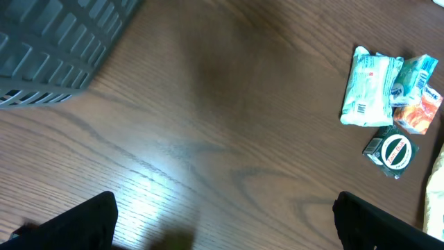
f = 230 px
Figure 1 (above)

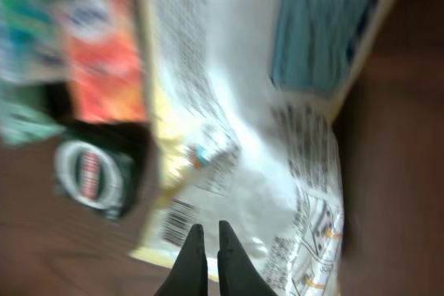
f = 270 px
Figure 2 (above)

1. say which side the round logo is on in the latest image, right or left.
left
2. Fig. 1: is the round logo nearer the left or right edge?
right
